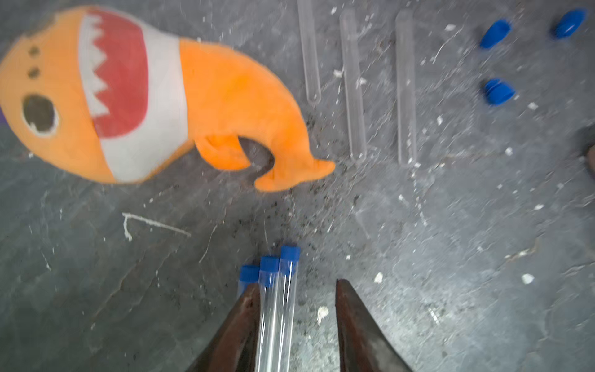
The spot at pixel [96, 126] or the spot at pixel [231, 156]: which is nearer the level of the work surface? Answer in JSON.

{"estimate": "spot at pixel [231, 156]"}

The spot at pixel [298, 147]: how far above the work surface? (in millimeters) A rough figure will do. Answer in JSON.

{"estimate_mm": 22}

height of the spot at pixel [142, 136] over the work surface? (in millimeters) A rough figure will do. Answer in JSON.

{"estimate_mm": 62}

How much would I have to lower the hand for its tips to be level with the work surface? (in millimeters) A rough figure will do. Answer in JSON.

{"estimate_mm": 80}

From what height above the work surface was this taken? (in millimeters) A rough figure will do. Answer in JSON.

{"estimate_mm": 185}

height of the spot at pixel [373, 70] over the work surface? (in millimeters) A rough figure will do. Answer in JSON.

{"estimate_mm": 0}

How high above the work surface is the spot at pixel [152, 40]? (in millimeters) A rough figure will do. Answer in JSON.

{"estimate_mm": 79}

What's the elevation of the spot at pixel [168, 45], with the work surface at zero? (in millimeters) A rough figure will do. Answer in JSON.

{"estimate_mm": 76}

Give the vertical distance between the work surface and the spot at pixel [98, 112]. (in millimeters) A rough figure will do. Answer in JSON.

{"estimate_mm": 78}

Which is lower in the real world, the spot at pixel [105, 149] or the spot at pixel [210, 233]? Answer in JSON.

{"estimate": "spot at pixel [210, 233]"}

